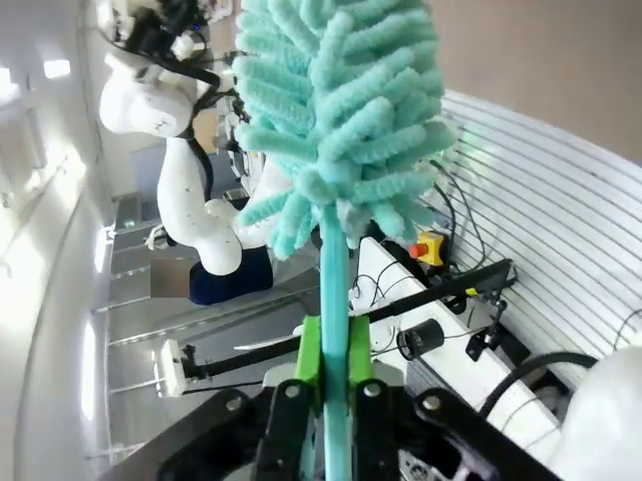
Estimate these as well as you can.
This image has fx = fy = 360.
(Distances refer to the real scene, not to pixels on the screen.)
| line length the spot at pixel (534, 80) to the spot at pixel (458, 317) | 0.599 m |
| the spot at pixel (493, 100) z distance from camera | 0.526 m |
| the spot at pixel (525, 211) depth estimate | 0.677 m |
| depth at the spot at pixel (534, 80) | 0.439 m |
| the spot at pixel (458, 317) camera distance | 0.859 m |
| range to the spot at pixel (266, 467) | 0.074 m |
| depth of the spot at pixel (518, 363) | 0.710 m |
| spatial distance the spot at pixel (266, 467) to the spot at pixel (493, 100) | 0.620 m |
